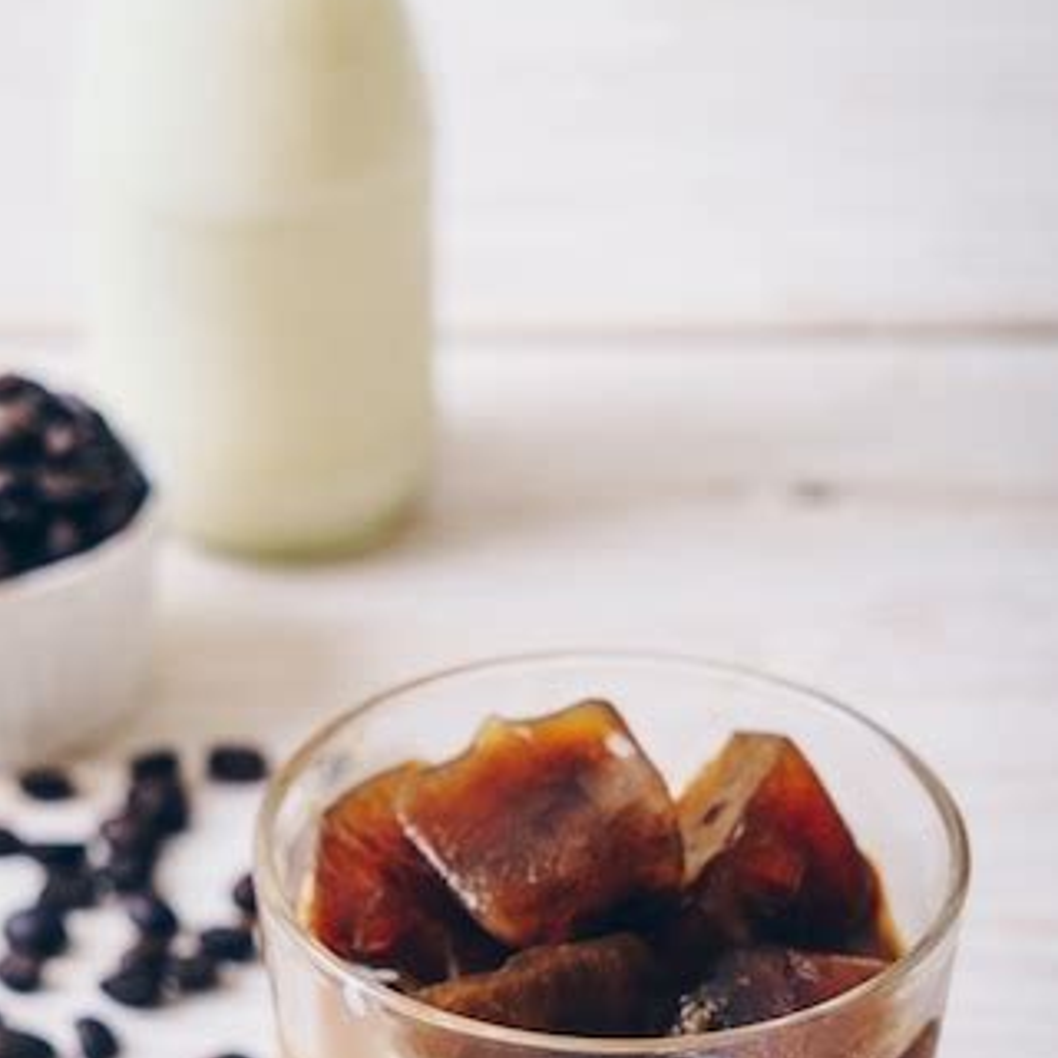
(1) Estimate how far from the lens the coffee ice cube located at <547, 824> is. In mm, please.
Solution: 460
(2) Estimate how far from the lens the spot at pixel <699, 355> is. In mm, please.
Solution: 848
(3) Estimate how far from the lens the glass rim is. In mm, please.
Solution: 428
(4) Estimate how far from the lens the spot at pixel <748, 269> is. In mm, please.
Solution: 906
